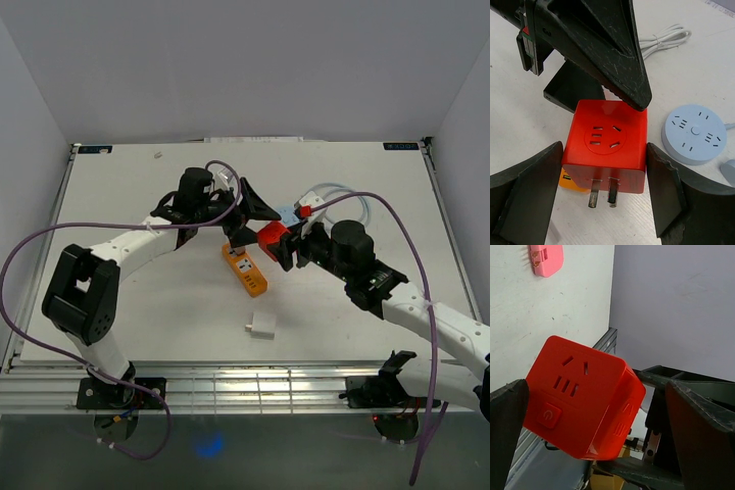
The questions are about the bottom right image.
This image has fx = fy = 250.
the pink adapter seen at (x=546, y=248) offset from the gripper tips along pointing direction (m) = 0.24
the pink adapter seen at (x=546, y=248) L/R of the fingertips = left
